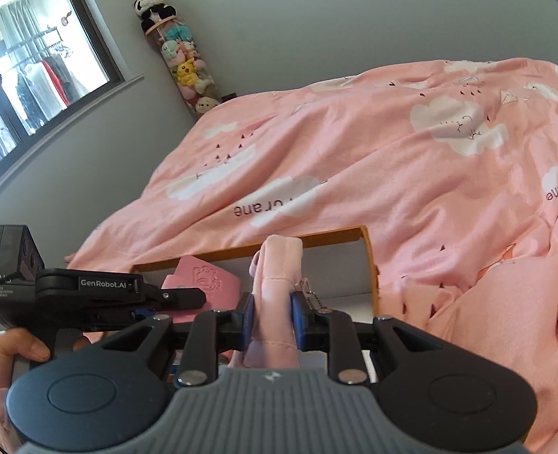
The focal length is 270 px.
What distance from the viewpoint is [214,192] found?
0.465 m

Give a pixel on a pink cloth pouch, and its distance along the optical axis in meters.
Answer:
(278,279), 0.134 meters

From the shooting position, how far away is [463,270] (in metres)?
0.253

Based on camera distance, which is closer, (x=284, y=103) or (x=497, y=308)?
(x=497, y=308)

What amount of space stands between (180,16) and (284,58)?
0.891m

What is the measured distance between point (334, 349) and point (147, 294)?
0.494 ft

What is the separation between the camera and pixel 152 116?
1.611 meters

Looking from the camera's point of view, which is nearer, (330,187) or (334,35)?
(330,187)

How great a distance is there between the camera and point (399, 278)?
0.298m

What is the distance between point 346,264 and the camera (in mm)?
261

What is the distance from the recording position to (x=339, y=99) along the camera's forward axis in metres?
0.448

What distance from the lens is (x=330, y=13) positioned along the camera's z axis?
131.0cm

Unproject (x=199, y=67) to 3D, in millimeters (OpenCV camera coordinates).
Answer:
(-576, -1177, 1689)

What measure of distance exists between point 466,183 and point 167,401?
421mm

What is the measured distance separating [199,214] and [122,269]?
191mm

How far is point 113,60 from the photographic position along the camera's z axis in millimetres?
1353

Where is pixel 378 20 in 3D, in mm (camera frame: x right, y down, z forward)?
(630, -1294, 1253)

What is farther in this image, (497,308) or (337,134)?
(337,134)
